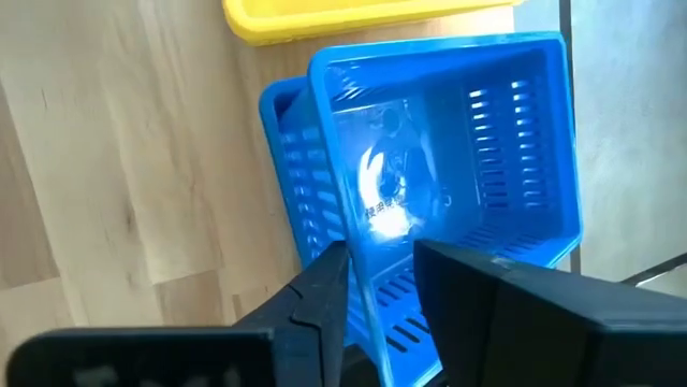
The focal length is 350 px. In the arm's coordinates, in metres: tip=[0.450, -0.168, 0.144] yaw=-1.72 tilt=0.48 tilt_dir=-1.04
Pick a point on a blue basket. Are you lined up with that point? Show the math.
Blue basket: at (421, 138)
Spot straight below the gripper: (286, 209)
Offset right in the image ≈ 0.107 m
Offset up in the image ≈ 0.054 m
Image right, in the arm's axes = (cos(yaw), sin(yaw)) = (cos(-1.72), sin(-1.72)) = (-0.149, -0.989)
Image up, in the arm's axes = (-sin(yaw), cos(yaw)) = (0.989, -0.149)
Move = offset right × image right + offset up × image up = 0.107 × (-0.149, -0.989) + 0.054 × (0.989, -0.149) = (0.037, -0.114) m
New position = tip + move = (0.450, -0.168) + (0.037, -0.114) = (0.487, -0.282) m
Length of the move = √(0.037² + (-0.114)²) = 0.120 m
Lined up (within 0.02 m)? 0.120 ≥ 0.02, so no
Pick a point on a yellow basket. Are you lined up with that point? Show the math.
Yellow basket: at (268, 22)
Spot straight below the gripper: (286, 209)
Offset right in the image ≈ -0.027 m
Offset up in the image ≈ 0.087 m
Image right, in the arm's axes = (cos(yaw), sin(yaw)) = (cos(-1.72), sin(-1.72)) = (-0.149, -0.989)
Image up, in the arm's axes = (-sin(yaw), cos(yaw)) = (0.989, -0.149)
Move = offset right × image right + offset up × image up = -0.027 × (-0.149, -0.989) + 0.087 × (0.989, -0.149) = (0.090, 0.014) m
New position = tip + move = (0.450, -0.168) + (0.090, 0.014) = (0.540, -0.154) m
Length of the move = √(0.090² + 0.014²) = 0.091 m
Lined up (within 0.02 m)? 0.091 ≥ 0.02, so no
